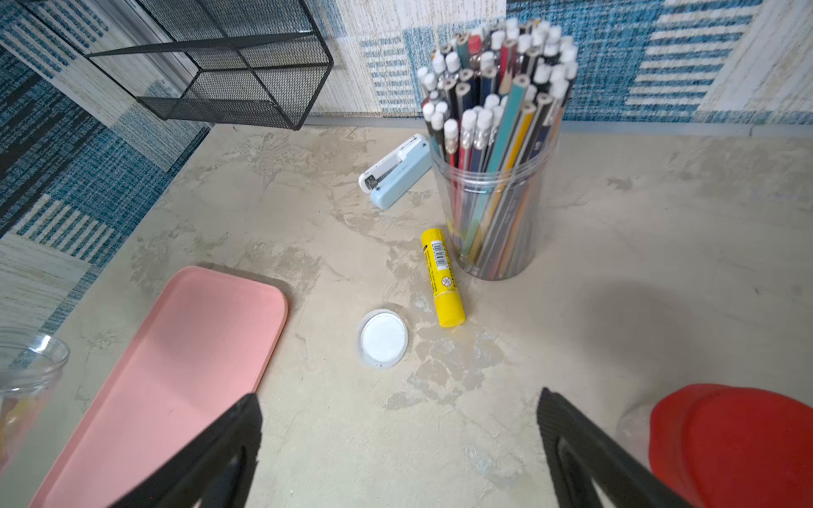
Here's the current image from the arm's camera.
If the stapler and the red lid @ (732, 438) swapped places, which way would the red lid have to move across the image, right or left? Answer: Left.
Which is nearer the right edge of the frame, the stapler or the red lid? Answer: The red lid.
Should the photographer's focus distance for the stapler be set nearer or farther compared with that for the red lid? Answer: Farther.
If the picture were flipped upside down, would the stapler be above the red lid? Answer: No.
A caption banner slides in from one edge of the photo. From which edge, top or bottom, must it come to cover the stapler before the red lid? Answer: Top.
